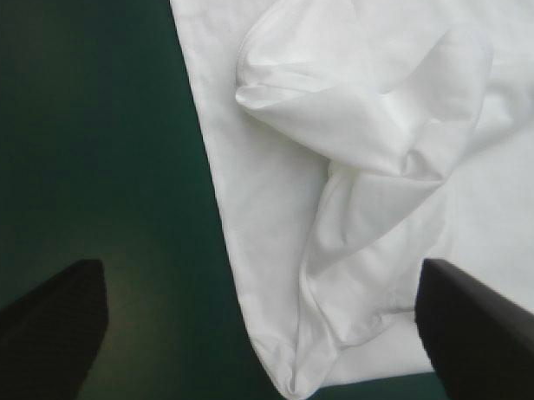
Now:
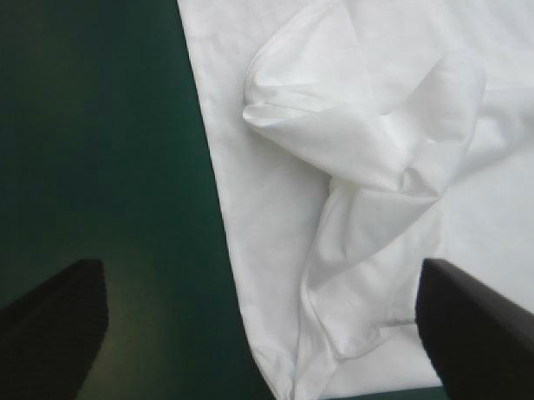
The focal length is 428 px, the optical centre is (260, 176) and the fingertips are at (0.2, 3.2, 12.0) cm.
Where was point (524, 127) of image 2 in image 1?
[532, 104]
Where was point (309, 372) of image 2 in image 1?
[310, 360]
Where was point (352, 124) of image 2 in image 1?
[351, 104]
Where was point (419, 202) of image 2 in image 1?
[422, 185]
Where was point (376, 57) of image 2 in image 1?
[376, 32]
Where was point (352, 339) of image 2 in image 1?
[353, 327]
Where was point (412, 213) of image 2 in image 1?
[415, 197]
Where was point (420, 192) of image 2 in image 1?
[424, 175]
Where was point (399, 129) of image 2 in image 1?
[401, 109]
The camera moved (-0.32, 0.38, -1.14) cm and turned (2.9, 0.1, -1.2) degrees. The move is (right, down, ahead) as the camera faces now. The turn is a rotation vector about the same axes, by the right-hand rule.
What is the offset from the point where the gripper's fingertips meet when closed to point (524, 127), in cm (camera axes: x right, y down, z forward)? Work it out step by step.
Same point in image 1: (532, 104)
Lens distortion: small
With the camera's turn undone = (532, 104) rotated by (-2.9, -0.1, 1.2) degrees = (530, 132)
Shift in x = 530 - 524 = 6 px, too small to triangulate
Estimated depth ≈ 27.2 cm
Right of the camera ≈ 16.6 cm
Down from the camera ≈ -3.0 cm
From the fingertips = (right, down, depth) - fingertips = (16.6, -3.0, 27.2) - (0.2, 3.2, 12.0) = (16.4, -6.2, 15.2) cm
Between the fingers? no
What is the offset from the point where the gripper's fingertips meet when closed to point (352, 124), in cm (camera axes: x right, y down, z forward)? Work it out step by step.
Same point in image 1: (351, 104)
Lens distortion: small
With the camera's turn undone = (351, 104) rotated by (-2.9, -0.1, 1.2) degrees = (351, 128)
Shift in y = 128 - 124 = 4 px, too small to triangulate
Estimated depth ≈ 25.2 cm
Right of the camera = (x - centre x) * depth / focal length = (352 - 260) * 25.2 / 428 = 5.4 cm
Down from the camera = (y - centre y) * depth / focal length = (124 - 176) * 25.2 / 428 = -3.1 cm
From the fingertips = (right, down, depth) - fingertips = (5.4, -3.1, 25.2) - (0.2, 3.2, 12.0) = (5.2, -6.3, 13.2) cm
Between the fingers? no
